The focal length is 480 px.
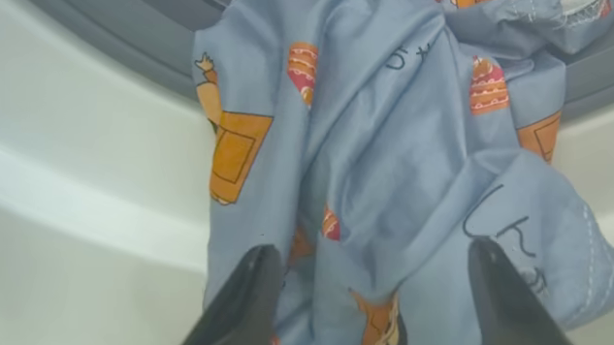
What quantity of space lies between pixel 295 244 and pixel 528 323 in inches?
4.20

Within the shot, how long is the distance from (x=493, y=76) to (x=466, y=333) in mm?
87

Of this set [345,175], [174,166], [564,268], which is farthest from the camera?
[174,166]

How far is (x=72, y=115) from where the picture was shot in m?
0.190

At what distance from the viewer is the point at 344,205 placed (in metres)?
0.150

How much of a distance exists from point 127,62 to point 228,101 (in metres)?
0.038

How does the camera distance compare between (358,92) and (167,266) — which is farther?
(167,266)

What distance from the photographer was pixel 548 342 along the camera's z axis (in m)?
0.065

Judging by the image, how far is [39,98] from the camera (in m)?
0.186

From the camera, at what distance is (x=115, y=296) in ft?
0.802

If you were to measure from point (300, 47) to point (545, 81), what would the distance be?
0.086m

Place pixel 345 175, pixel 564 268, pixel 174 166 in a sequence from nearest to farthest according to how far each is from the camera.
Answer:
pixel 564 268 < pixel 345 175 < pixel 174 166

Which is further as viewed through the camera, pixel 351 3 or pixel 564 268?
pixel 351 3

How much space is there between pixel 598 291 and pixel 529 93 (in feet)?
0.254

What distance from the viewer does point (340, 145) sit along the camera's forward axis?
0.150 metres

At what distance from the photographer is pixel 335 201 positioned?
148 mm

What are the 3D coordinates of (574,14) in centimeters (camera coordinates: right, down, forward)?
(9.4, -5.6, 15.4)

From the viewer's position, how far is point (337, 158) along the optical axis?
0.493 feet

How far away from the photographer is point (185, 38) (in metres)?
0.167

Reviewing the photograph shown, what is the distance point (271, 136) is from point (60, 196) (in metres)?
0.103

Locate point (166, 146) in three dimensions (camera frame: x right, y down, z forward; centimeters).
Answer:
(-5.4, -1.0, 19.9)

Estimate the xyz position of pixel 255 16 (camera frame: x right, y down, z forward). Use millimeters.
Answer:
(-17, -53, 166)
